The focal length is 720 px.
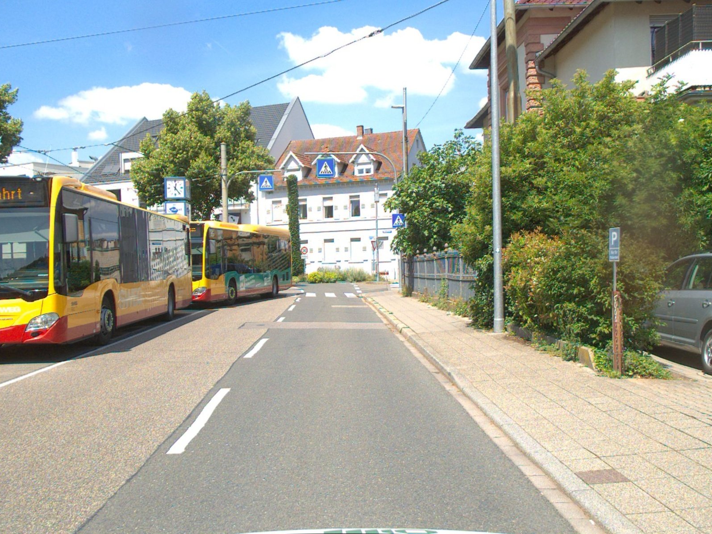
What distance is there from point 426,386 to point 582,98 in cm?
725

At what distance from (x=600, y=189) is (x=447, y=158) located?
13.6 m

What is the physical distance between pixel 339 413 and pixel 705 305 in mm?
5830

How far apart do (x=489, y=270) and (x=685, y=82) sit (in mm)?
4915

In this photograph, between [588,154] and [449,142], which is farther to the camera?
[449,142]

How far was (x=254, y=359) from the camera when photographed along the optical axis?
1163cm

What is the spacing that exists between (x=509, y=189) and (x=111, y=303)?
8.28m

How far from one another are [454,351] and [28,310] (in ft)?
22.5

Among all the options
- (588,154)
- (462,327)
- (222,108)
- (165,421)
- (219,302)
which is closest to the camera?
(165,421)

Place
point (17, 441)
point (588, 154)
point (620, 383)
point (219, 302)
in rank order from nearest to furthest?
1. point (17, 441)
2. point (620, 383)
3. point (588, 154)
4. point (219, 302)

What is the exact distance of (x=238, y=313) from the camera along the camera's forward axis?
73.9ft

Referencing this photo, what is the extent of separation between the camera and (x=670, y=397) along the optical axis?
24.6ft

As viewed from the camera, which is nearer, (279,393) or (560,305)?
(279,393)

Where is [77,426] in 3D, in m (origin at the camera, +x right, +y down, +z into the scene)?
(-2.72, 1.48, 6.97)

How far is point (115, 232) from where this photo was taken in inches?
696

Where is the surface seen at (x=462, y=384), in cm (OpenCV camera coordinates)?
(134, 142, 914)

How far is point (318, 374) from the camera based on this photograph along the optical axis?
10.0 metres

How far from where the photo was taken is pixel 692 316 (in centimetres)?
1045

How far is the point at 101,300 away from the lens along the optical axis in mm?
13538

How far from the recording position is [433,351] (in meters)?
12.0

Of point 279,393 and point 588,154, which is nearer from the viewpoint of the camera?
point 279,393

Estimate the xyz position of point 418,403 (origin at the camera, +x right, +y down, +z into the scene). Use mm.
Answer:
(689, 1430, 7917)

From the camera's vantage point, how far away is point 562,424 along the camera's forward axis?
6.65m
